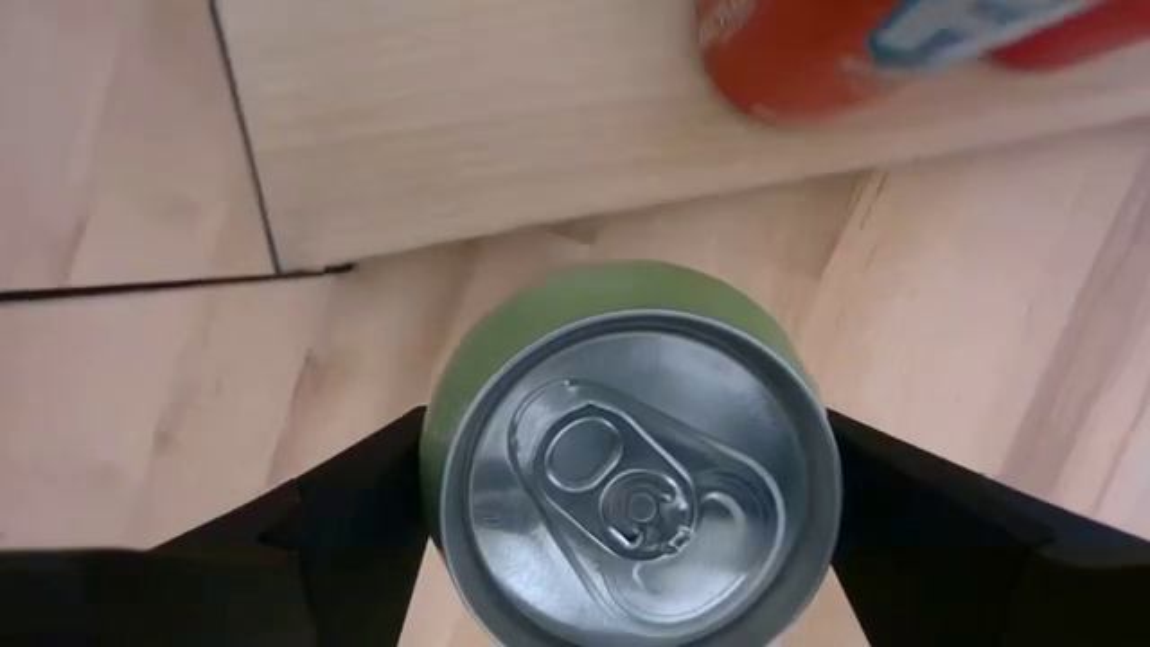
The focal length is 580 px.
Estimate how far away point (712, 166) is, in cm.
18.8
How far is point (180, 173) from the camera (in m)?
0.22
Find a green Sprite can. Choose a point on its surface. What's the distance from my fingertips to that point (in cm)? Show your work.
Where the fingertips would meet: at (627, 427), depth ~ 10.9 cm
Green Sprite can: at (633, 486), depth ~ 7.8 cm
Forward = object depth - fingertip depth = 7.8 - 10.9 = -3.1 cm
Right of the fingertips ~ -0.2 cm
Down from the fingertips ~ 0.3 cm
Straight-line distance = sqrt(forward**2 + right**2 + down**2) = sqrt((-3.1)**2 + (-0.2)**2 + 0.3**2) = 3.1 cm
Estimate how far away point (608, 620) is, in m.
0.08
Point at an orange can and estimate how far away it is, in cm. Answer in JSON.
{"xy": [804, 56], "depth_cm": 13.7}
